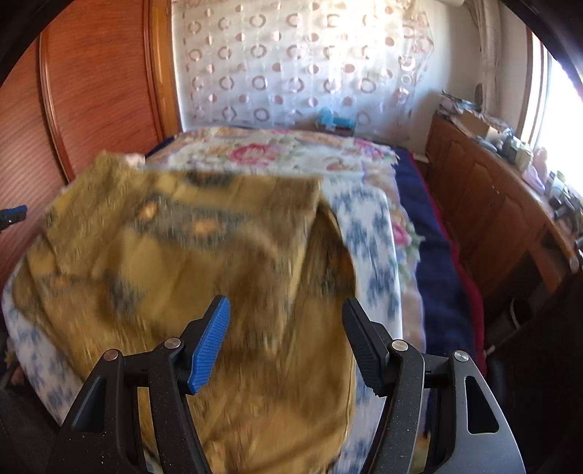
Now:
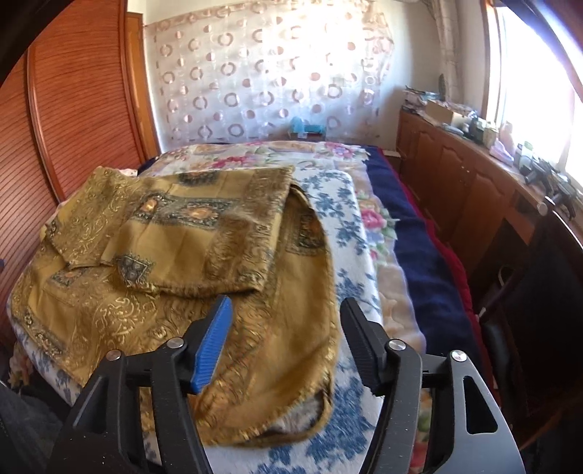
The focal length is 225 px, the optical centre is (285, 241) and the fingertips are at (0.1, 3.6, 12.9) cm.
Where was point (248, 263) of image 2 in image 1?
[261, 317]
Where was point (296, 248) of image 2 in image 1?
[319, 290]
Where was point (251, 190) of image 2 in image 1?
[271, 204]
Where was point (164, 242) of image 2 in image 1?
[160, 265]
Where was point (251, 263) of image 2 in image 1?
[265, 318]
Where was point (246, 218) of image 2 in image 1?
[263, 245]
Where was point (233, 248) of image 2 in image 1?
[242, 286]
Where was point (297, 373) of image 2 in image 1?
[305, 451]
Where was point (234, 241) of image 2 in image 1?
[245, 276]
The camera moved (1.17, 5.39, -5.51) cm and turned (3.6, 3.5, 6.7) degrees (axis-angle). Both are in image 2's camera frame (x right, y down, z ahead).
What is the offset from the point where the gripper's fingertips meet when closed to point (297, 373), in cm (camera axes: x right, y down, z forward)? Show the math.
Same point in image 1: (305, 451)
Lens distortion: too large to triangulate
Depth by eye: about 14.3 cm
Right of the camera: about 0.9 cm
Down from the camera: about 9.5 cm
Offset = (right, down, depth) - fingertips = (0.9, 9.5, 14.3) - (0.1, 3.6, 12.9) = (0.8, 5.9, 1.4) cm
Would closing now pinch that exact spot? no
